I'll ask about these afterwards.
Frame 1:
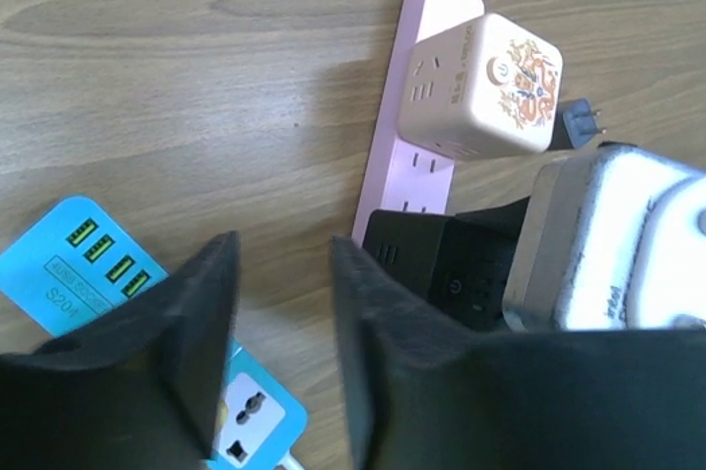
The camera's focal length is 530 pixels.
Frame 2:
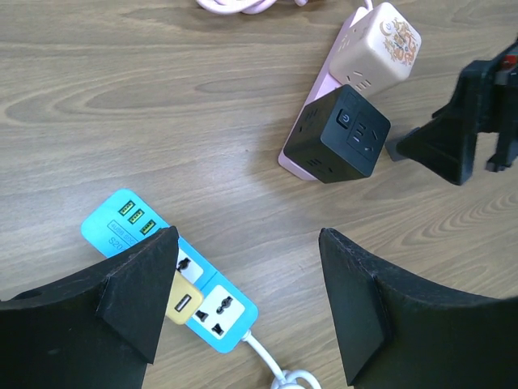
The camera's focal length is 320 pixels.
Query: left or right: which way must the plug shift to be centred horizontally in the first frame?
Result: left
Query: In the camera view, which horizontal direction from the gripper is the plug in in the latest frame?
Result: right
